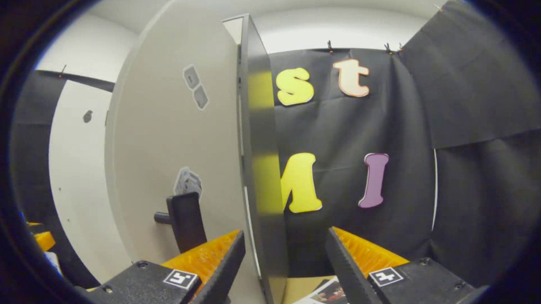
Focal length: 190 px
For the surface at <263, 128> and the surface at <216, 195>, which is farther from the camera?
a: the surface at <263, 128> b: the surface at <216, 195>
a
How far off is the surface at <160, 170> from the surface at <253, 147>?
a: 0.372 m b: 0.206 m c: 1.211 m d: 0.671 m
b
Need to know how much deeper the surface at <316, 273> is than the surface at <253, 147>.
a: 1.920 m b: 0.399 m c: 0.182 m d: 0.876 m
b
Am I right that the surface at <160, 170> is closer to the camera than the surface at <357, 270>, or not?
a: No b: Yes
a
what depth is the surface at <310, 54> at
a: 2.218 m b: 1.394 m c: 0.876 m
c
